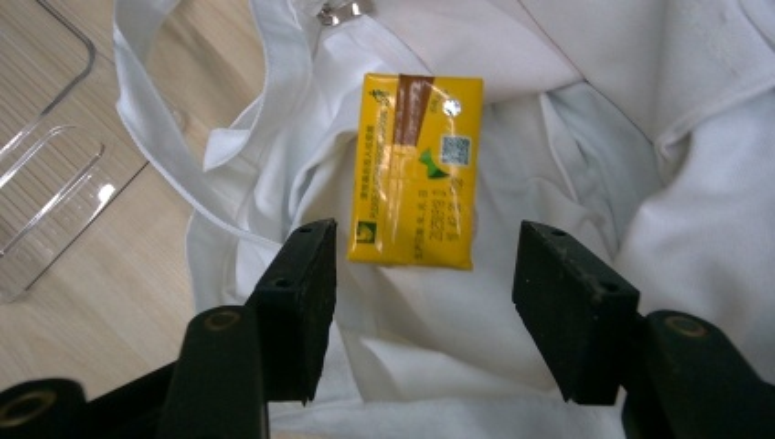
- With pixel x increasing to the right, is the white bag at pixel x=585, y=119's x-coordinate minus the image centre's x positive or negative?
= positive
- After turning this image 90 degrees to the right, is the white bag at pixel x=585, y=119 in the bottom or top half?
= bottom
